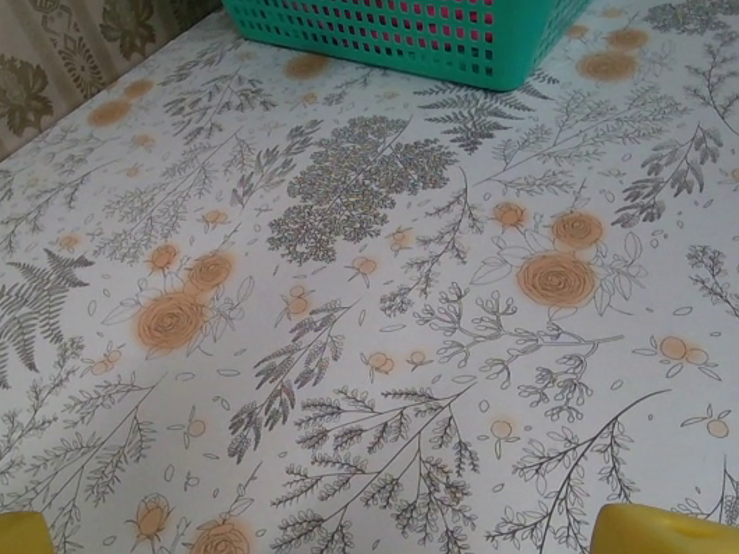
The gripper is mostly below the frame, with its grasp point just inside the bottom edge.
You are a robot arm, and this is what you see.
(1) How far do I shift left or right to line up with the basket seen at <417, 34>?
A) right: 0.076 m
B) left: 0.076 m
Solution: A)
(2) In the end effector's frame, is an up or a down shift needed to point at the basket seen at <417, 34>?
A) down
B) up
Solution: B)
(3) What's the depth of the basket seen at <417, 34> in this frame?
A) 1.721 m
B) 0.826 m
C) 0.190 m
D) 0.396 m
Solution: D)
